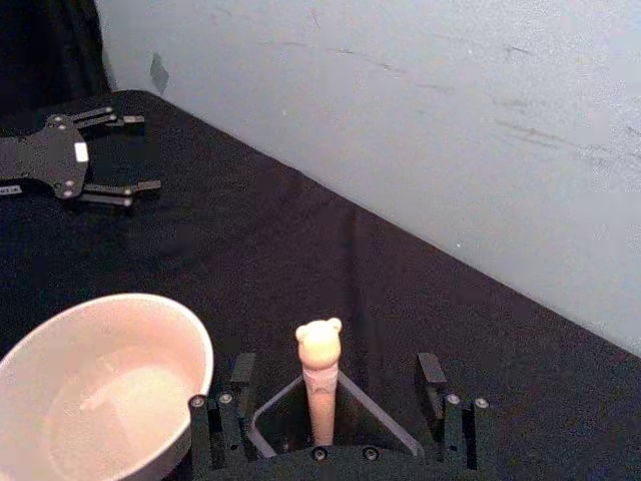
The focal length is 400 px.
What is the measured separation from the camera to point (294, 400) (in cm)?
19.4

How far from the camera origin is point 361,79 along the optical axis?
44.1 centimetres

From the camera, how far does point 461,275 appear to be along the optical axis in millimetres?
428

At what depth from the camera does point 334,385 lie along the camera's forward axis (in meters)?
0.183

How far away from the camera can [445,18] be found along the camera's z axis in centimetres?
35.1

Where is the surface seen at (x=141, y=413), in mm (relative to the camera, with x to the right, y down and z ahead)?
(-129, 127, 288)

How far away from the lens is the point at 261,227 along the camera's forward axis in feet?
1.554

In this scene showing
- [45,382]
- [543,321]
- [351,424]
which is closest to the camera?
[351,424]

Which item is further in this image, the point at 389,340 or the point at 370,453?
the point at 389,340

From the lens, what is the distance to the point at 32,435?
0.247 metres

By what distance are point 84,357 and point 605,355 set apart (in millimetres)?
443

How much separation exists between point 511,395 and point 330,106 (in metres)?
0.368

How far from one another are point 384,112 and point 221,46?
0.294m

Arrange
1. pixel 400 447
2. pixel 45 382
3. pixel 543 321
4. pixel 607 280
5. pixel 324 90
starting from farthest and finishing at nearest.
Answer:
pixel 324 90
pixel 543 321
pixel 607 280
pixel 45 382
pixel 400 447

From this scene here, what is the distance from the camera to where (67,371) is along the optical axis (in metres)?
0.281

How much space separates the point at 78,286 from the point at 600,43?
0.490 metres

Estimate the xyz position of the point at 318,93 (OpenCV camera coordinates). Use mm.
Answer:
(1, -184, 494)

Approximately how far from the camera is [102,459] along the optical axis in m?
0.259

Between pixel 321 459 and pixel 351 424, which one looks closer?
pixel 321 459

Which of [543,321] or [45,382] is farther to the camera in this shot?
[543,321]

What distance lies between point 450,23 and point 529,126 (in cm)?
11.6

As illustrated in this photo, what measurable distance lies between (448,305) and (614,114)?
0.692 feet

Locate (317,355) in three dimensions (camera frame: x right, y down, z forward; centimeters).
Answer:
(0.0, 4.9, 16.8)
